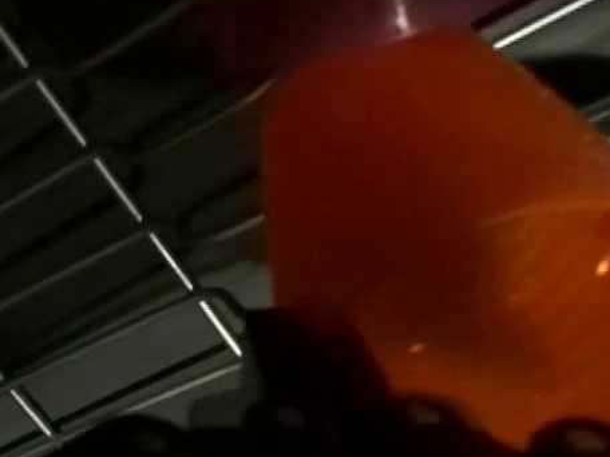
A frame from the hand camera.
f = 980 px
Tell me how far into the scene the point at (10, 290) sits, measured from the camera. 13.4 in
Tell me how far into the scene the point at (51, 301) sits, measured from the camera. 13.5 in
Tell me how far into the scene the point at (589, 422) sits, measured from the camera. 5.1 in
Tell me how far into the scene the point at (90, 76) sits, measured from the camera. 11.8 in
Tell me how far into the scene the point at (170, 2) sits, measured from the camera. 11.4 in
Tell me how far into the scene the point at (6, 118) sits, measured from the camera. 12.0 in
